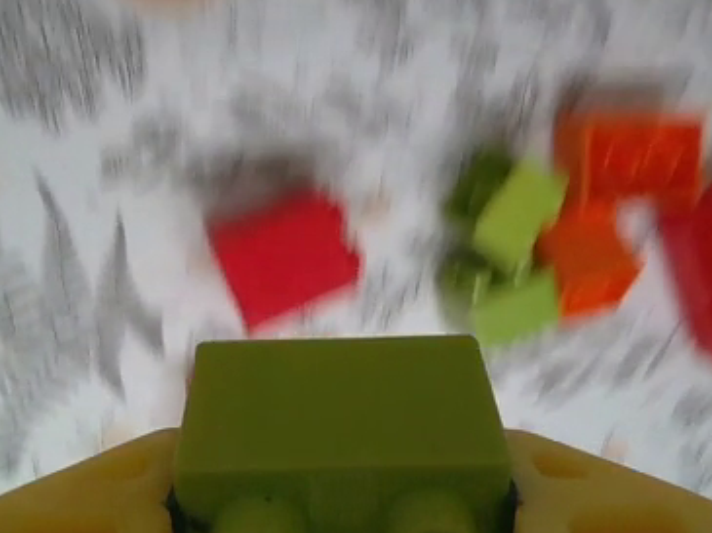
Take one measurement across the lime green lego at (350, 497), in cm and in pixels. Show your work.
True span ≈ 3.2 cm
Endpoints: (174, 497), (508, 497)
Span in pixels = 508 - 174 = 334 px
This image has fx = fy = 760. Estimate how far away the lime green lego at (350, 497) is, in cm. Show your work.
Distance = focal length · true span / span in pixels = 760 · 3.2 / 334 = 7.3 cm
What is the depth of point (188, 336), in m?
0.258
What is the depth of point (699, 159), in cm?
26.8
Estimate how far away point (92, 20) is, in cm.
23.6
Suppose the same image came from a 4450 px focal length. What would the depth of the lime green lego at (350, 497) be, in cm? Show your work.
Distance = focal length · true span / span in pixels = 4450 · 3.2 / 334 = 42.6 cm
